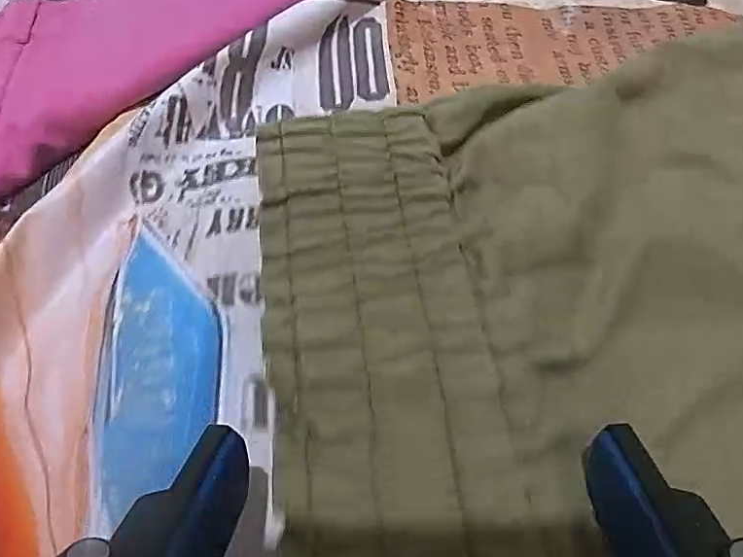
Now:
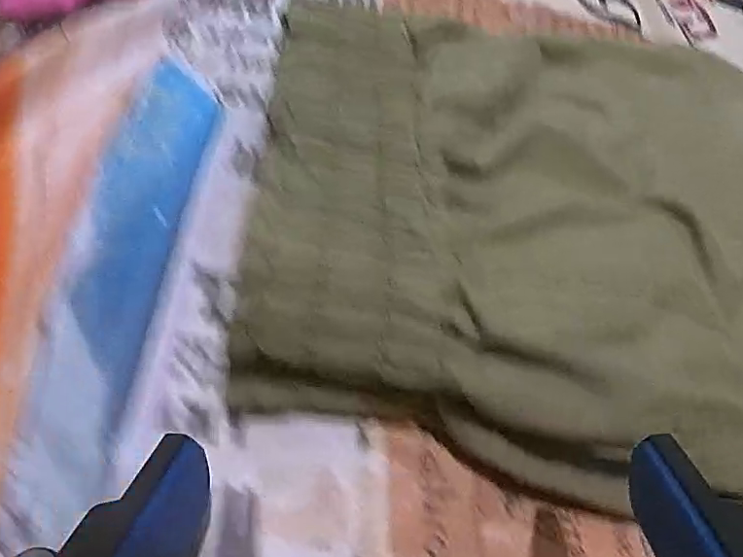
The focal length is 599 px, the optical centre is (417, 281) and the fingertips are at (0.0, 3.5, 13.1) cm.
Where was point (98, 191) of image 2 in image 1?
[97, 466]
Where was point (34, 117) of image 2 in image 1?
[7, 357]
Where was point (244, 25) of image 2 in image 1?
[226, 153]
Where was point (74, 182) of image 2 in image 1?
[71, 451]
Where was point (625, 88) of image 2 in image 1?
[712, 107]
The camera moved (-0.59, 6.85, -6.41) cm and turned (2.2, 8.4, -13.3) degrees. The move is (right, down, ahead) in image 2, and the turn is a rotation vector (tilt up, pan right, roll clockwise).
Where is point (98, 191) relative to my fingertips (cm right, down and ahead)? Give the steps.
In image 1: (97, 466)
Lens distortion: too large to triangulate
Depth by eye ~ 19.9 cm
Right of the camera ~ -11.9 cm
Down from the camera ~ -3.4 cm
Offset = (right, down, depth) - fingertips = (-11.9, -3.4, 19.9) - (0.0, 3.5, 13.1) = (-11.9, -6.9, 6.8) cm
If I closed now, would that point be between the fingertips? no
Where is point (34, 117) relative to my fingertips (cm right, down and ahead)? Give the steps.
In image 1: (7, 357)
Lens distortion: large, but it mostly cancels out here
Corrected for the turn = (7, 357) rotated by (-2.2, -8.4, 13.3) degrees = (-149, 271)
Shift in x = -149 - 34 = -183 px
Pixels from centre = -149 - 417 = -566 px
Depth = (focal length * move right - pixels from centre * move ahead) / shift = (599 * (-0.59) - (-566) * (-6.41)) / (-183) = (-353.41 - 3628.06) / (-183) = -3981.47 / (-183) = 21.8 cm
Right of the camera ~ -17.0 cm
Down from the camera ~ -7.3 cm
Offset = (right, down, depth) - fingertips = (-17.0, -7.3, 21.8) - (0.0, 3.5, 13.1) = (-17.0, -10.8, 8.7) cm
If I closed now, would that point be between the fingertips? no
